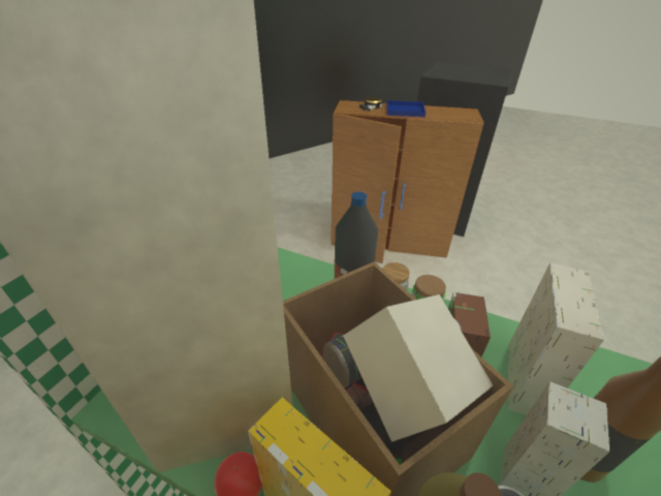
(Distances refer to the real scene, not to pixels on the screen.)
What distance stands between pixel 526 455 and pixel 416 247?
61.72 inches

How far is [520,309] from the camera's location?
68.90 inches

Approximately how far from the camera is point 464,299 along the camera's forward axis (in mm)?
811

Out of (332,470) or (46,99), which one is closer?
(46,99)

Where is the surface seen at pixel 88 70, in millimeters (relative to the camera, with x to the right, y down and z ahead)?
(-165, -121, 248)

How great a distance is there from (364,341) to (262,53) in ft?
8.616

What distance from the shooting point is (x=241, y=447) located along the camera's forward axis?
24.21 inches

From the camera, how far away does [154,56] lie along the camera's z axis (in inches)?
9.96

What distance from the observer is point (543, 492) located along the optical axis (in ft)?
1.762

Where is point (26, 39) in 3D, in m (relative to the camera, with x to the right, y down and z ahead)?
(-0.192, -0.132, 0.231)

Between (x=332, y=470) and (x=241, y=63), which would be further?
(x=332, y=470)

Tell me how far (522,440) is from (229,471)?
1.427ft

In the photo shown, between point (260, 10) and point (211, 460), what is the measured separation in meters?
2.664

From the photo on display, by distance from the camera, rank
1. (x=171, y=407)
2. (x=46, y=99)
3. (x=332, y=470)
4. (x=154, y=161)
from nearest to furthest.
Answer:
(x=46, y=99), (x=154, y=161), (x=332, y=470), (x=171, y=407)

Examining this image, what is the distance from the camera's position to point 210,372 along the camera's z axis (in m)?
0.475

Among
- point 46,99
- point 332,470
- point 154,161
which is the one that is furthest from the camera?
point 332,470

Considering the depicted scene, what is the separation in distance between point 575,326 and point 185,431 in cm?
60.2

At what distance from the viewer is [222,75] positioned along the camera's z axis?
10.67 inches

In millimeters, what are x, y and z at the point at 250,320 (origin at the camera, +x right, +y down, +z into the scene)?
(-96, 87, 436)

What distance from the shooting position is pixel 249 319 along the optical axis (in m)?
0.434

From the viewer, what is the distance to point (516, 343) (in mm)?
739

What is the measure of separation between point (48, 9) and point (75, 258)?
197 mm
